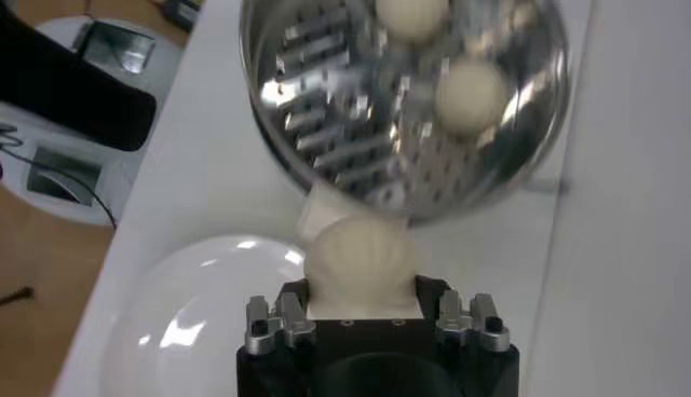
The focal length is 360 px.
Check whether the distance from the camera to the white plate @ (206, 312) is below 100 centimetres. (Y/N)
Y
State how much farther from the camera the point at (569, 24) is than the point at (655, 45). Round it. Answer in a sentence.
From the viewpoint, the point at (569, 24) is farther than the point at (655, 45) by approximately 12 centimetres.
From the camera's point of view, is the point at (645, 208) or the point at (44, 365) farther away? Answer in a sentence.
Ranking the point at (44, 365) and the point at (645, 208) by depth, the farther comes out as the point at (44, 365).
